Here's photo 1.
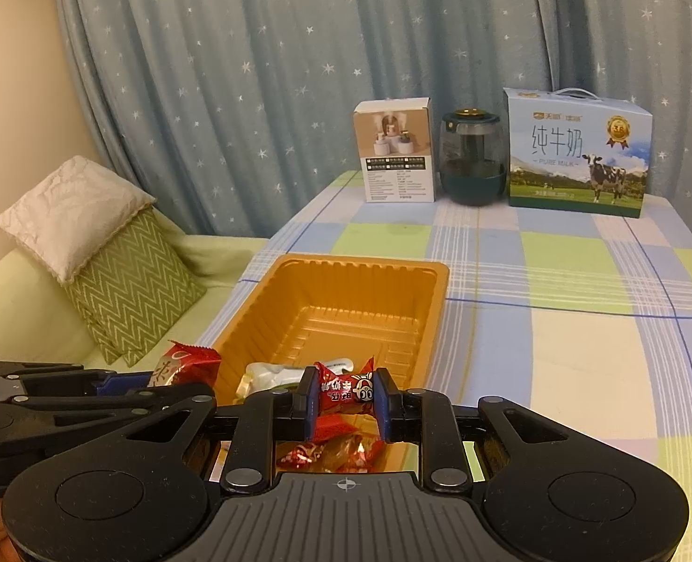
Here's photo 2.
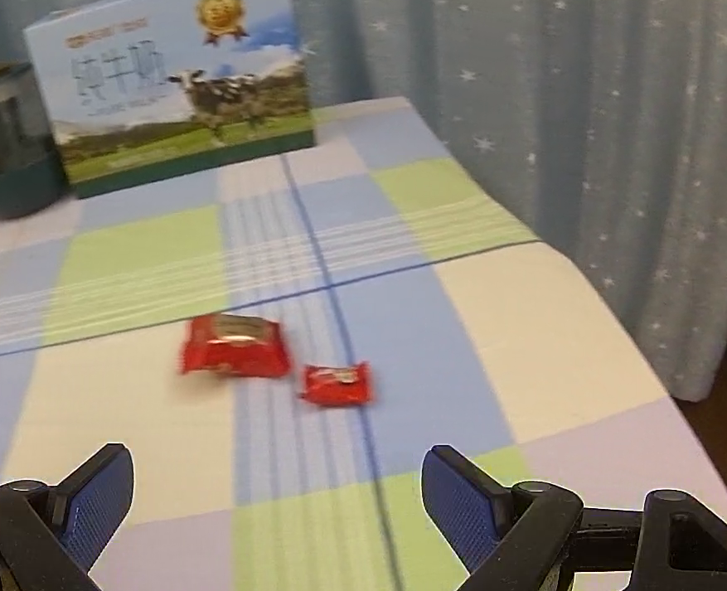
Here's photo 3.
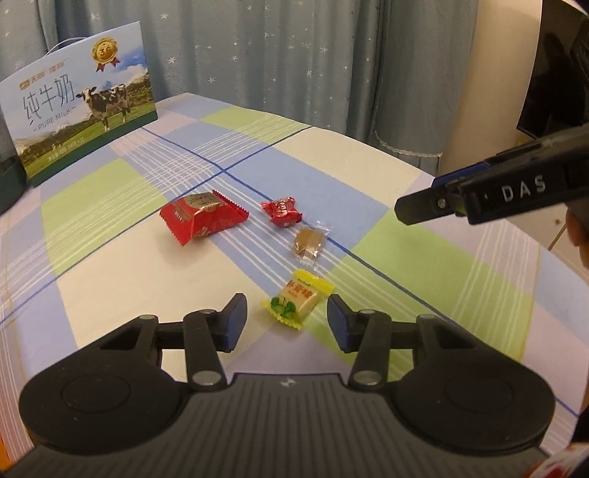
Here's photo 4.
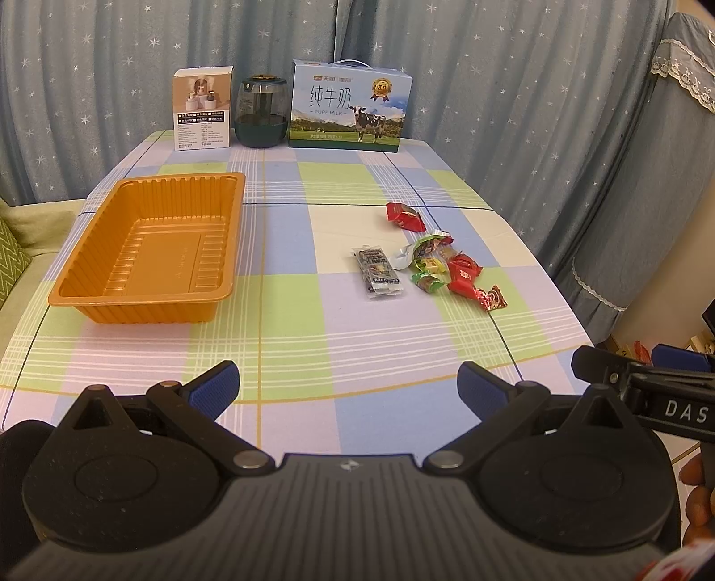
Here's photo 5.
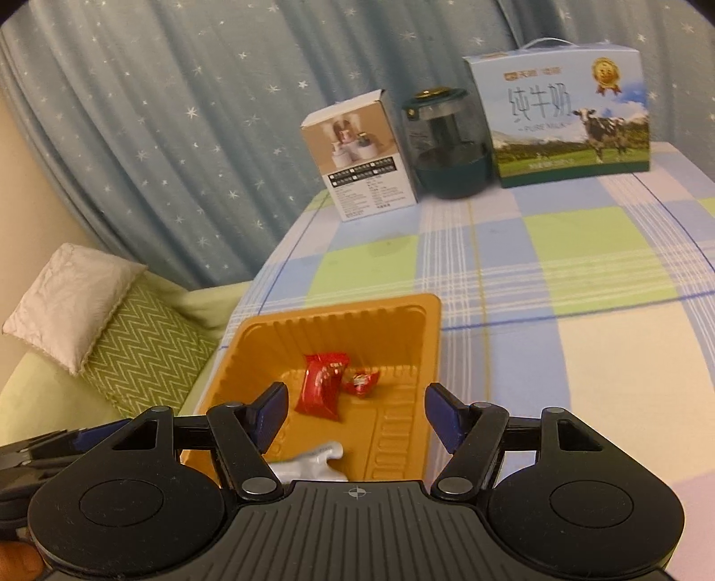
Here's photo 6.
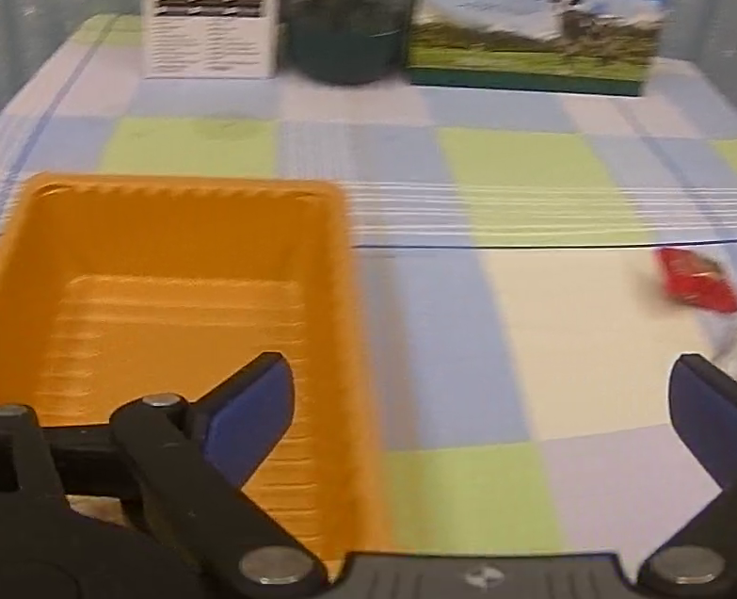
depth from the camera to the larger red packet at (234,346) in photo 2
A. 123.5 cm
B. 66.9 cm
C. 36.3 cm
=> C
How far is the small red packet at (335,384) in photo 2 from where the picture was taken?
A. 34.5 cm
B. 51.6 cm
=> A
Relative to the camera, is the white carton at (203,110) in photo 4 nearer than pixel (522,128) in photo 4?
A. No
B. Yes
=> B
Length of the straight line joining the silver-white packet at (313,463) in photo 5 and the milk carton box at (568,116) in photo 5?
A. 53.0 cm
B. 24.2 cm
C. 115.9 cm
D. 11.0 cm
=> A
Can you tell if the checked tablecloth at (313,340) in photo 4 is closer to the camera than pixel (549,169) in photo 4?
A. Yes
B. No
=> A
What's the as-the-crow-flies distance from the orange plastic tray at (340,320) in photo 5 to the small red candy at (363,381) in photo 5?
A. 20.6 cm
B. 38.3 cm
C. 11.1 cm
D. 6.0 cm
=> D
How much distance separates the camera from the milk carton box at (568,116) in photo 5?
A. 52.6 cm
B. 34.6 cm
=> B
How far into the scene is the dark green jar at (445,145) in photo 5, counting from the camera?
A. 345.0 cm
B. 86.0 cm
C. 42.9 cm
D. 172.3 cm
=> C
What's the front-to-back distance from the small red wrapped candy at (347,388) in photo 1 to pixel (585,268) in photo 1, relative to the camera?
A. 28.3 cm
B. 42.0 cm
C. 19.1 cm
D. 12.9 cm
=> A
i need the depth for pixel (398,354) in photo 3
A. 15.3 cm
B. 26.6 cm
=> A
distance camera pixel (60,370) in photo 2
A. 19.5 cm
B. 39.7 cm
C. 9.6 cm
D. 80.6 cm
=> B
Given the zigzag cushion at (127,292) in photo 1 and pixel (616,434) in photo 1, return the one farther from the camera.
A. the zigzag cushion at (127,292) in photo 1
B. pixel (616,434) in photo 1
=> A
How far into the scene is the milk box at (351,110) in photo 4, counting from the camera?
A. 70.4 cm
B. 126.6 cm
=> A
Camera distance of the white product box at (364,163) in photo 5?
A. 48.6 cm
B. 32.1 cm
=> A
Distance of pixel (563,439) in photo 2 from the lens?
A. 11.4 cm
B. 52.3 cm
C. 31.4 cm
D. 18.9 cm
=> C
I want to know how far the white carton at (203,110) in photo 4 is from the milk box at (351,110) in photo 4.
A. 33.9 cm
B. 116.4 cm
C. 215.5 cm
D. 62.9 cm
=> A
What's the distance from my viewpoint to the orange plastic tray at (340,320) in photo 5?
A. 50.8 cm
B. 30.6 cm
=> B
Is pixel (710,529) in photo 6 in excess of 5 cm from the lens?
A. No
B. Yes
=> B
